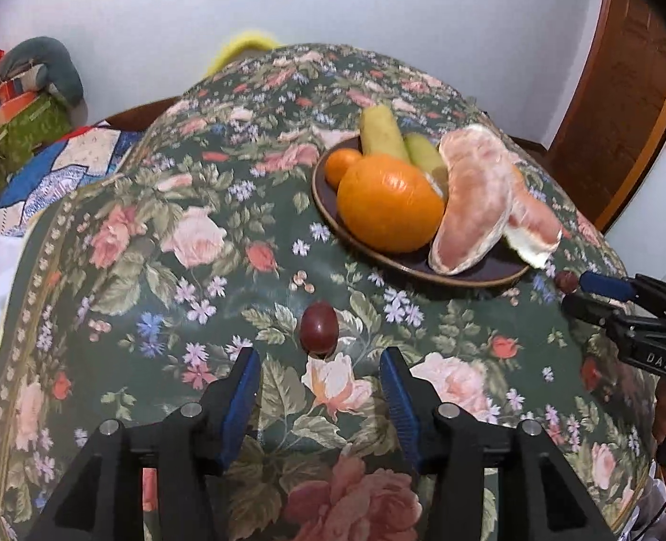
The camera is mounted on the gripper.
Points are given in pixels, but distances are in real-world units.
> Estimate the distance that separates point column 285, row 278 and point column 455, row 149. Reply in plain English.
Between point column 285, row 278 and point column 455, row 149, the distance is 13.7 cm.
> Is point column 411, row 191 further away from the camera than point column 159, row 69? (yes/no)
No.
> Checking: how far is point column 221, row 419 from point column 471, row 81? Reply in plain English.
Measured point to point, point column 221, row 419 and point column 471, row 81 are 188.6 cm apart.
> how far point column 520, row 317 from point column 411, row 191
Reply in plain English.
A string stretched from point column 520, row 317 to point column 411, row 191 would measure 11.3 cm.
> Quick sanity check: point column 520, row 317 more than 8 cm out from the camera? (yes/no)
Yes.
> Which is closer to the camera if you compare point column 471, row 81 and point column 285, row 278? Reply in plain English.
Of point column 471, row 81 and point column 285, row 278, the one in front from the camera's view is point column 285, row 278.
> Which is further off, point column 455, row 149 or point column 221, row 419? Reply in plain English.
Comparing point column 455, row 149 with point column 221, row 419, the object at greater depth is point column 455, row 149.
